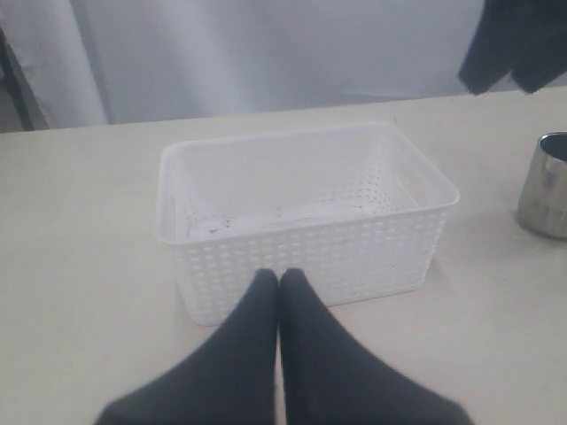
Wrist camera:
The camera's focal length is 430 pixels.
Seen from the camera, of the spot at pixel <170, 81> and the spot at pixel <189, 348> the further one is the spot at pixel <170, 81>.
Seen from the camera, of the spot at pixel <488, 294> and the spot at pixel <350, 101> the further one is the spot at pixel <350, 101>.
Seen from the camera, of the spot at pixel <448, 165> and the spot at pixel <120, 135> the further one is the spot at pixel <120, 135>.
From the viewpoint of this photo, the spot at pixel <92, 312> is 360 millimeters away.
